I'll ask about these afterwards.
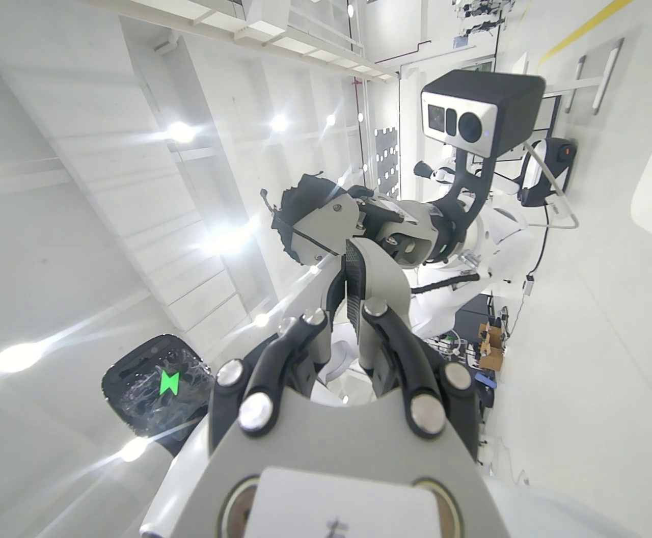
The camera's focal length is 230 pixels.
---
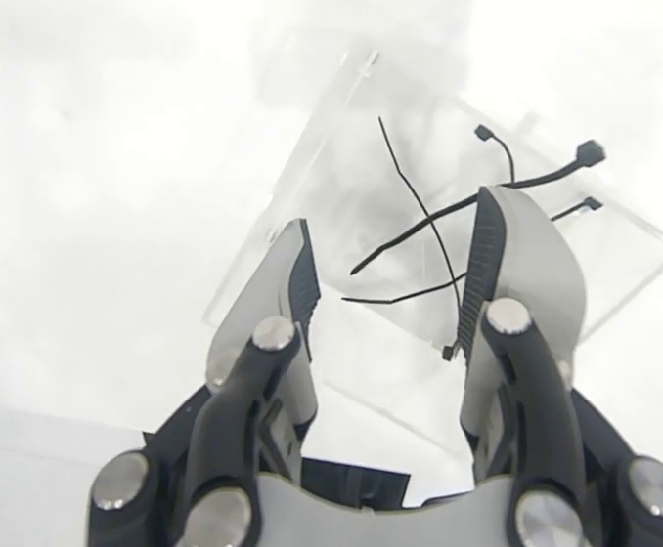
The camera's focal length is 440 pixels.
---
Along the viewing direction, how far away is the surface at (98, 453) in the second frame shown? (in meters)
about 1.46 m

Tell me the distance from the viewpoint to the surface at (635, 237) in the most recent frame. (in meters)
about 0.14 m

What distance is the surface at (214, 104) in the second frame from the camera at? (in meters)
about 0.15 m

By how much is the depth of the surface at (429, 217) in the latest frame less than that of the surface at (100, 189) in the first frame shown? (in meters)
3.26 m

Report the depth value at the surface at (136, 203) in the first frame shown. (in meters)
about 3.76 m

